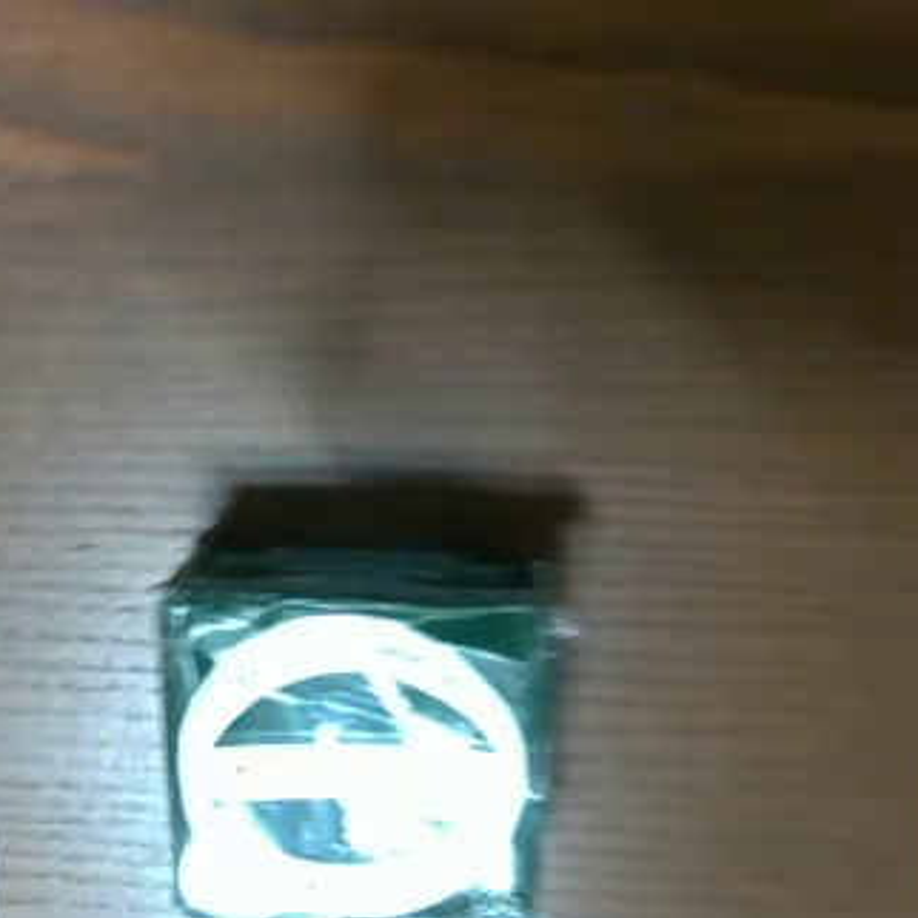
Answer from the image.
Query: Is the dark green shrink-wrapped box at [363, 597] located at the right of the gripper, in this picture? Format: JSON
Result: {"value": false}
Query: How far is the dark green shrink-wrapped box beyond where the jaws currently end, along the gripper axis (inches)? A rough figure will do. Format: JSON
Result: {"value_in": 2}
